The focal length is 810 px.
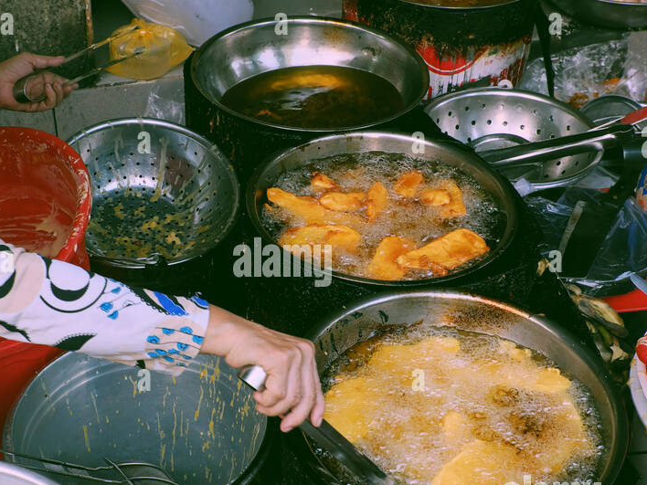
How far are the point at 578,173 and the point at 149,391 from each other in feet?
5.39

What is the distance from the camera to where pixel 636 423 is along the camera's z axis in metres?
2.11

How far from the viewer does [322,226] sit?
2.26 meters

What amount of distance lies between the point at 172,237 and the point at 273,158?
511 mm

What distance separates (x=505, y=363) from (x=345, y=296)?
0.42 metres

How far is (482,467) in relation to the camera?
1699 mm

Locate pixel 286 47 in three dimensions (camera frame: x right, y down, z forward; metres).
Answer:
(-0.14, -0.74, 3.14)

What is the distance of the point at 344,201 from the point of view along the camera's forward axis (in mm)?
2372

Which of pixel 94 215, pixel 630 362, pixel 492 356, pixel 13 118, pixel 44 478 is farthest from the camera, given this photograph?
pixel 13 118

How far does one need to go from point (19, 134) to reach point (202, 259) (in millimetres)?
668

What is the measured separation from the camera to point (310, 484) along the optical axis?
1649mm

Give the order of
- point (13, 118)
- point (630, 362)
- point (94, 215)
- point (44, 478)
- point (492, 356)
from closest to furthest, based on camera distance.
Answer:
1. point (44, 478)
2. point (492, 356)
3. point (630, 362)
4. point (94, 215)
5. point (13, 118)

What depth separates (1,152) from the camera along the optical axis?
242cm

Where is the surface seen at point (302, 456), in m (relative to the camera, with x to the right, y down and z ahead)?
(-0.04, 0.44, 1.65)

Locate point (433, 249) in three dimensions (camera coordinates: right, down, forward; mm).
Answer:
(296, 22, 2207)

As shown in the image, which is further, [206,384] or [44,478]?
[206,384]

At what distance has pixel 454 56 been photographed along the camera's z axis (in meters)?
3.06

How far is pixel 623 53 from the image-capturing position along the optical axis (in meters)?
4.12

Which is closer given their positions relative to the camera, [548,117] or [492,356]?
[492,356]

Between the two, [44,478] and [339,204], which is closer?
[44,478]

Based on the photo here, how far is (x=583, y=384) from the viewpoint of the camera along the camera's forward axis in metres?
1.92

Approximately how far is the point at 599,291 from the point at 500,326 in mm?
672

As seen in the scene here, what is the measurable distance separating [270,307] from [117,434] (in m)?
0.65
